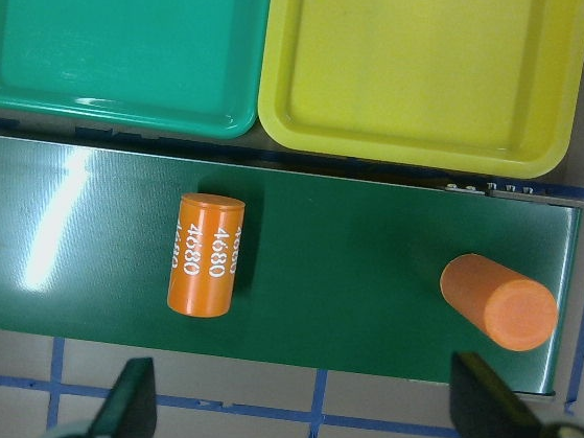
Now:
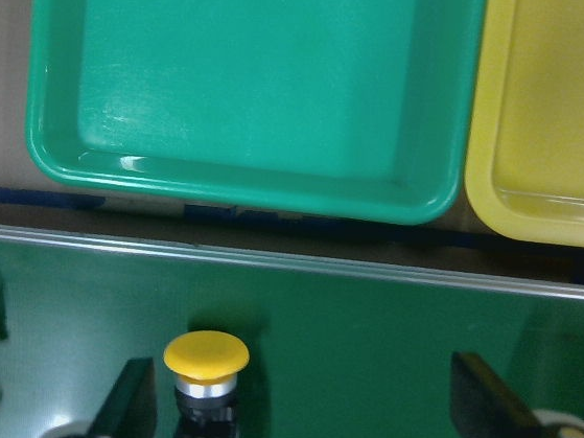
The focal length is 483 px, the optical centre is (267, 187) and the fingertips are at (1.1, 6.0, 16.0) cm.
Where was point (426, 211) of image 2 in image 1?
[235, 129]
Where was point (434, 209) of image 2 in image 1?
[240, 128]
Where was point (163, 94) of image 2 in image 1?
[63, 48]
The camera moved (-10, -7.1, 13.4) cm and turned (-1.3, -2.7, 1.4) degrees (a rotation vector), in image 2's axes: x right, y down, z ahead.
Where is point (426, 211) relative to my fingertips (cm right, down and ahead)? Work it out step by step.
In image 1: (235, 129)
Lens distortion: small
Corrected for the turn = (235, 129) rotated by (1.3, 2.7, -1.4) degrees = (256, 119)
Parallax in x = 256 - 426 = -170 px
Pixels from centre = 256 - 267 = -11 px
Depth = (focal length * move right - pixels from centre * move ahead) / parallax = (483 * (-10) - (-11) * 13.4) / (-170) = (-4830 - (-147.4)) / (-170) = -4682.6 / (-170) = 27.5 cm
Right of the camera = (x - centre x) * depth / focal length = (426 - 267) * 27.5 / 483 = 9.1 cm
Down from the camera = (y - centre y) * depth / focal length = (211 - 187) * 27.5 / 483 = 1.4 cm
From the fingertips = (right, down, depth) - fingertips = (9.1, 1.4, 27.5) - (1.1, 6.0, 16.0) = (8.0, -4.6, 11.5) cm
Would the fingertips close on that exact spot? no
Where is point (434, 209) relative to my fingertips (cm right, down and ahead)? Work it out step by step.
In image 1: (240, 128)
Lens distortion: small
Corrected for the turn = (240, 128) rotated by (1.3, 2.7, -1.4) degrees = (261, 117)
Parallax in x = 261 - 434 = -173 px
Pixels from centre = 261 - 267 = -6 px
Depth = (focal length * move right - pixels from centre * move ahead) / parallax = (483 * (-10) - (-6) * 13.4) / (-173) = (-4830 - (-80.4)) / (-173) = -4749.6 / (-173) = 27.5 cm
Right of the camera = (x - centre x) * depth / focal length = (434 - 267) * 27.5 / 483 = 9.5 cm
Down from the camera = (y - centre y) * depth / focal length = (209 - 187) * 27.5 / 483 = 1.3 cm
From the fingertips = (right, down, depth) - fingertips = (9.5, 1.3, 27.5) - (1.1, 6.0, 16.0) = (8.4, -4.7, 11.5) cm
Would the fingertips close on that exact spot? no
